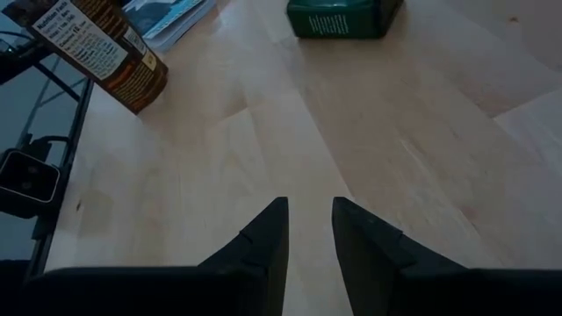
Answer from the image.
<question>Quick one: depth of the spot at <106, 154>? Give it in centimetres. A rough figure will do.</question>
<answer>About 28 cm.</answer>
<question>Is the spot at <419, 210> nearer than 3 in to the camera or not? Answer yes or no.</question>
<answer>No.</answer>
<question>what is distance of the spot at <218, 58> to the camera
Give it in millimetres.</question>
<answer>About 302 mm.</answer>
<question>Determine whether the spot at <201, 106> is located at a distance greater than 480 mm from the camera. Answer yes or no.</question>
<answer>No.</answer>
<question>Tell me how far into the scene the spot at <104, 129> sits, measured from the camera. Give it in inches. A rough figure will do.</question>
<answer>About 12 in.</answer>
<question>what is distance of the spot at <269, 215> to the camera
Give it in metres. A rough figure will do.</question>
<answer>About 0.09 m.</answer>
